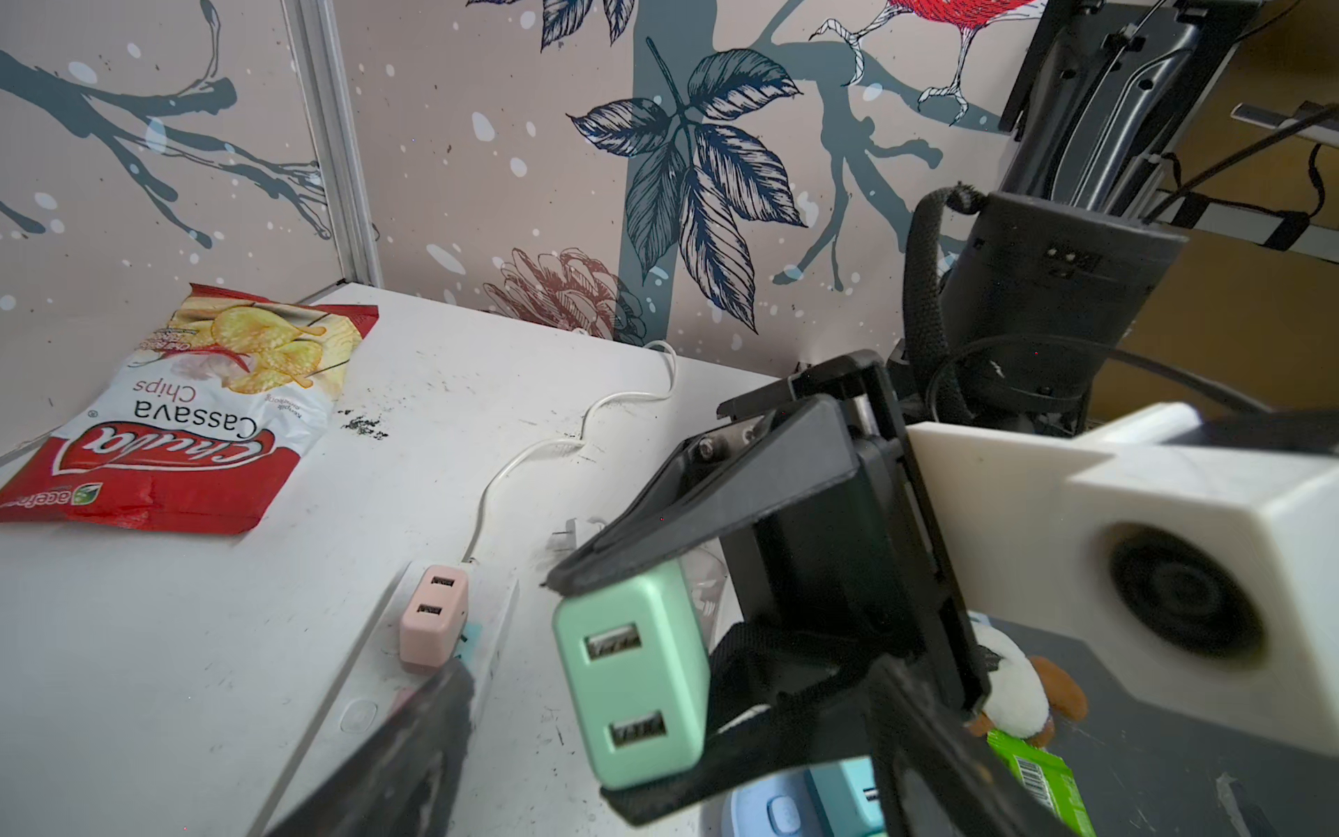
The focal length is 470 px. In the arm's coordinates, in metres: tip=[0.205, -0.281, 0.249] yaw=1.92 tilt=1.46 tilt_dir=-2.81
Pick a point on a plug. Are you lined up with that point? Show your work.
Plug: pixel (625, 632)
Spot straight below the gripper: (658, 700)
Gap right in the picture ≈ -0.008 m
Gap up in the picture ≈ 0.010 m
Picture right, in the arm's axes = (cos(yaw), sin(yaw)) = (cos(1.92), sin(1.92)) = (-0.342, 0.940)
Picture up, in the arm's axes = (-sin(yaw), cos(yaw)) = (-0.940, -0.342)
Move = gap right × picture right + gap up × picture up = -0.008 × (-0.342, 0.940) + 0.010 × (-0.940, -0.342) = (-0.007, -0.011) m
New position = tip + move = (0.205, -0.281) + (-0.007, -0.011) = (0.198, -0.292) m
Distance to move = √((-0.007)² + (-0.011)²) = 0.013 m
Lined up (within 0.02 m)? 0.013 < 0.02, so yes
